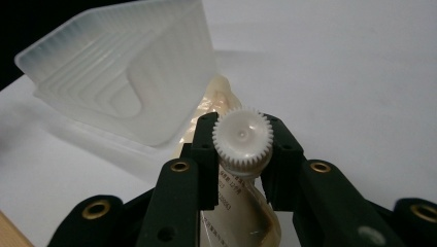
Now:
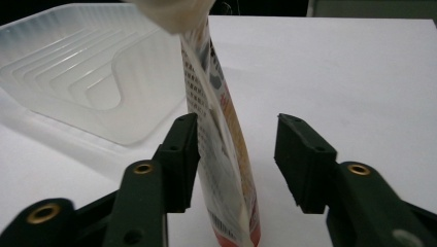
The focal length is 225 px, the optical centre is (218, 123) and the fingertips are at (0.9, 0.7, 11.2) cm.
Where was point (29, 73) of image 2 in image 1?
[62, 86]
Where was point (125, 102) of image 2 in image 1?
[146, 108]
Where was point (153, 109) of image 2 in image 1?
[174, 110]
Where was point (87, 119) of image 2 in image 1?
[116, 126]
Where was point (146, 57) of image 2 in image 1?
[161, 58]
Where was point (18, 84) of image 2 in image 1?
[54, 98]
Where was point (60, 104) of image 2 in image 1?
[91, 114]
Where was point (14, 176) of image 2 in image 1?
[64, 180]
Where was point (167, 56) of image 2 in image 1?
[182, 53]
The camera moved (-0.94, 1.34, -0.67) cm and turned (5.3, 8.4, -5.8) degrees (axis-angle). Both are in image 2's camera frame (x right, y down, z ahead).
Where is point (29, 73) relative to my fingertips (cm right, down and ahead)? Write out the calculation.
In image 1: (62, 86)
Lens distortion: small
With the camera's turn undone = (62, 86) rotated by (-5.3, -8.4, 5.8) degrees = (15, 85)
Disparity in x = 15 - 29 = -14 px
Pixels from centre = 15 - 218 = -203 px
Depth = (focal length * move right - pixels from centre * move ahead) / disparity = (225 * (-0.94) - (-203) * (-0.67)) / (-14) = (-211.5 - 136.01) / (-14) = -347.51 / (-14) = 24.8 cm
Right of the camera ~ -21.0 cm
Down from the camera ~ -5.6 cm
From the fingertips = (right, down, depth) - fingertips = (-21.0, -5.6, 24.8) - (0.9, 0.7, 11.2) = (-21.9, -6.3, 13.6) cm
Is that point where the fingertips would close? no
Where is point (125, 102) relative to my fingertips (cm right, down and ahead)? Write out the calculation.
In image 1: (146, 108)
Lens distortion: small
With the camera's turn undone = (146, 108) rotated by (-5.3, -8.4, 5.8) degrees = (109, 119)
Disparity in y = 119 - 102 = 17 px
Pixels from centre = 119 - 123 = -4 px
Depth = (focal length * move down - pixels from centre * move ahead) / disparity = (225 * 1.34 - (-4) * (-0.67)) / 17 = (301.5 - 2.68) / 17 = 298.82 / 17 = 17.6 cm
Right of the camera = (x - centre x) * depth / focal length = (125 - 218) * 17.6 / 225 = -7.3 cm
Down from the camera = (y - centre y) * depth / focal length = (102 - 123) * 17.6 / 225 = -1.6 cm
From the fingertips = (right, down, depth) - fingertips = (-7.3, -1.6, 17.6) - (0.9, 0.7, 11.2) = (-8.2, -2.3, 6.4) cm
Is that point where the fingertips would close? no
